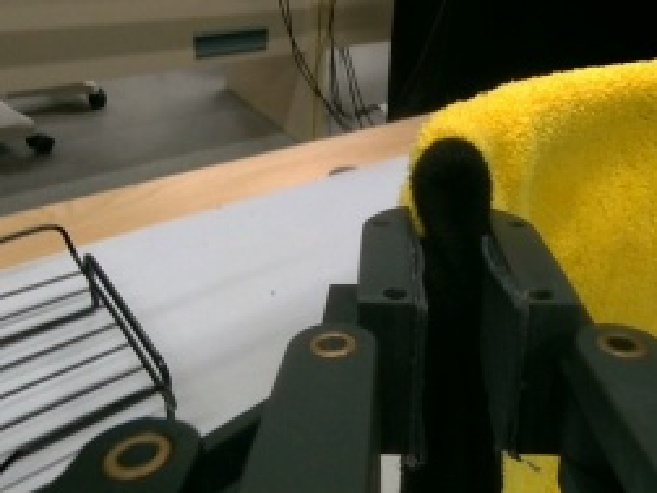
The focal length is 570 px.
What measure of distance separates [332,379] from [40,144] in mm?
1870

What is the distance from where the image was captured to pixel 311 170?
0.56 metres

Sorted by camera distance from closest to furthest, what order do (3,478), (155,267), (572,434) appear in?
(572,434) → (3,478) → (155,267)

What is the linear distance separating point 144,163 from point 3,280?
4.626ft

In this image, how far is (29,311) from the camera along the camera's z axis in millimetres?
366

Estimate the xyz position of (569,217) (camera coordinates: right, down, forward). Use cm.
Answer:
(7.0, -0.8, 15.8)

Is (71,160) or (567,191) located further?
(71,160)

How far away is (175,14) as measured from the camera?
4.634 feet

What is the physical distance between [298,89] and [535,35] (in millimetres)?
756

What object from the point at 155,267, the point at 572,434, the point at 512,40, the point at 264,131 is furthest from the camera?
the point at 264,131

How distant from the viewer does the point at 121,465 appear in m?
0.06

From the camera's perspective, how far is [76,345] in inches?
13.64

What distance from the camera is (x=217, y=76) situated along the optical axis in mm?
2307

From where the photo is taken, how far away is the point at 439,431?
9.0 centimetres

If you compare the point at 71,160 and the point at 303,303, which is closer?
the point at 303,303

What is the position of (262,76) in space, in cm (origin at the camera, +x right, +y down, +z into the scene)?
(-22.5, -58.5, 196.0)

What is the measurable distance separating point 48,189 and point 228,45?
0.62 metres

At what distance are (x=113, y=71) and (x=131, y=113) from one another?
597 mm

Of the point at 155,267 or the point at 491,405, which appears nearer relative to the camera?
the point at 491,405

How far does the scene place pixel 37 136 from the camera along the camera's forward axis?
5.587ft

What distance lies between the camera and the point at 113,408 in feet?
1.03

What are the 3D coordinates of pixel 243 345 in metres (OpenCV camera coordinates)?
(-0.050, 0.060, 0.353)

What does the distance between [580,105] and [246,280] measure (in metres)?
0.29
